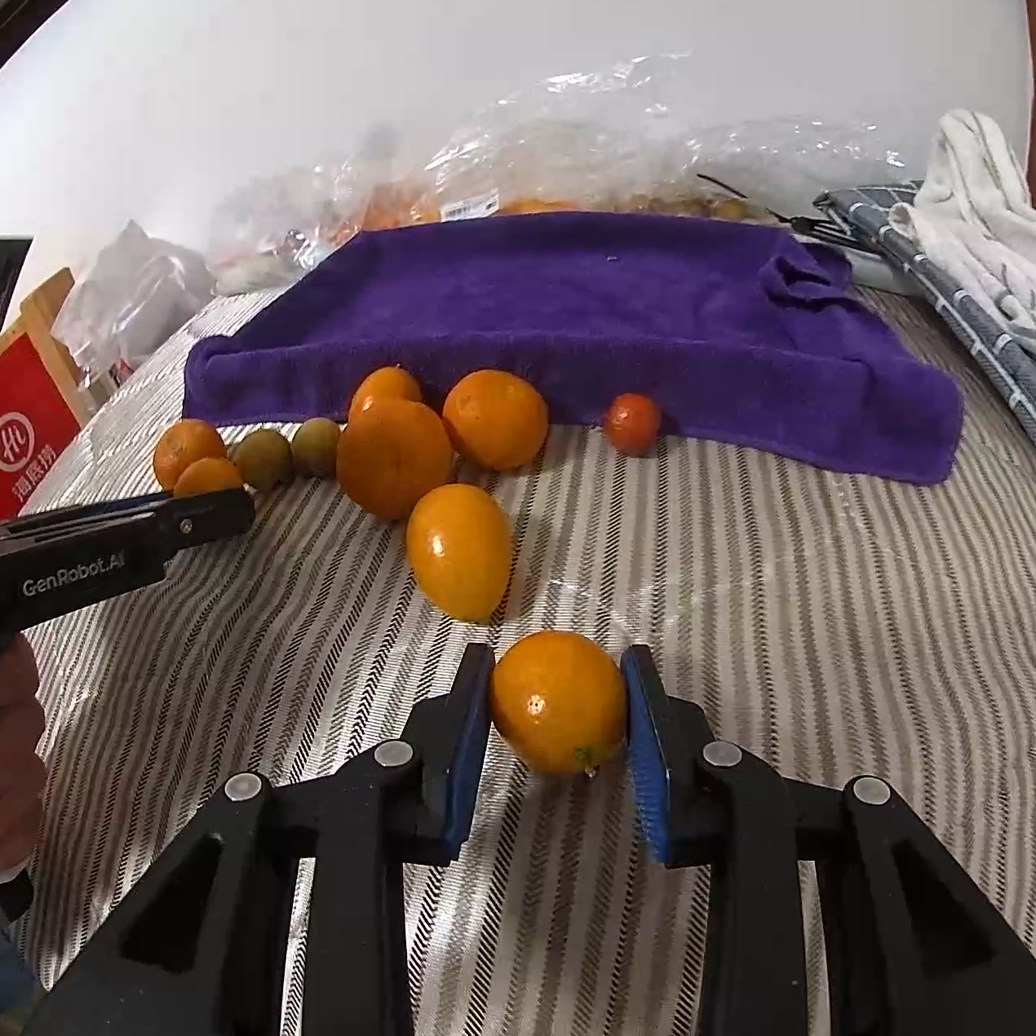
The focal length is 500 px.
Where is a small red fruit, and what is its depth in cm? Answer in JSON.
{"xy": [630, 422], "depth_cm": 18.1}
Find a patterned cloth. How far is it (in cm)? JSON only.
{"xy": [300, 647], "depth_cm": 14.4}
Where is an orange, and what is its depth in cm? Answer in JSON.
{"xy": [558, 688], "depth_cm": 9.8}
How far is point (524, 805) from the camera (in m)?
0.111
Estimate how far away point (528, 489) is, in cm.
18.3
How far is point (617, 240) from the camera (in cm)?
31.7
